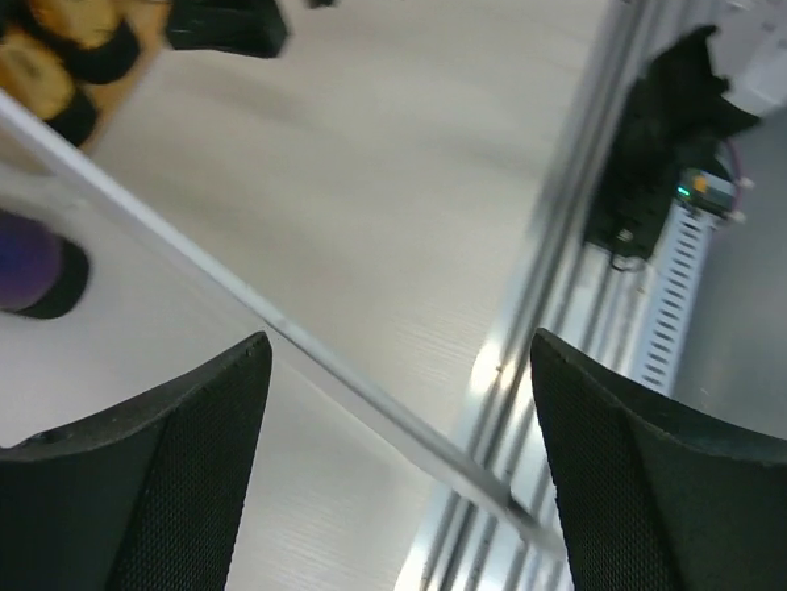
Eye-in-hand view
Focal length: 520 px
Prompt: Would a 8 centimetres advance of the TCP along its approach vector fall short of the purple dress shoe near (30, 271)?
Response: yes

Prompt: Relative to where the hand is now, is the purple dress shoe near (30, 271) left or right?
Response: From what I can see, left.

